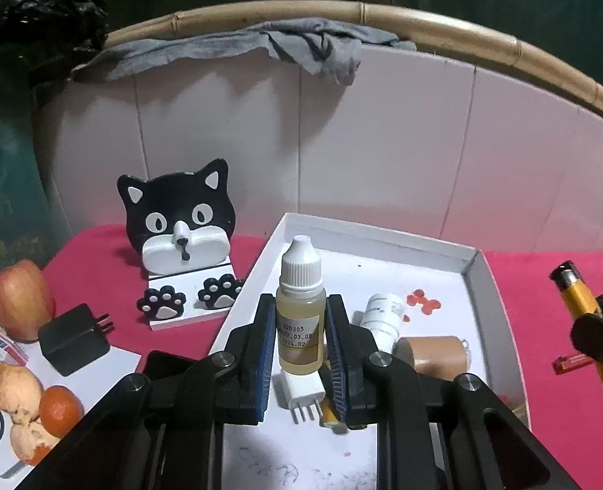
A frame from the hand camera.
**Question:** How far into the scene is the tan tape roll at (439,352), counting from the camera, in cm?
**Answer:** I'd estimate 19.6 cm.

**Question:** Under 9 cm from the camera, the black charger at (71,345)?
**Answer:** no

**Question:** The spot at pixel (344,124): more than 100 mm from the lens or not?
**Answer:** yes

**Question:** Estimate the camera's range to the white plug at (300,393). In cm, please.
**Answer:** Its depth is about 19.0 cm.

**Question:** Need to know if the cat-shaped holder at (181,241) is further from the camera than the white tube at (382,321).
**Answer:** yes

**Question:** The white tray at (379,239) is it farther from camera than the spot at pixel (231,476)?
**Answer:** yes

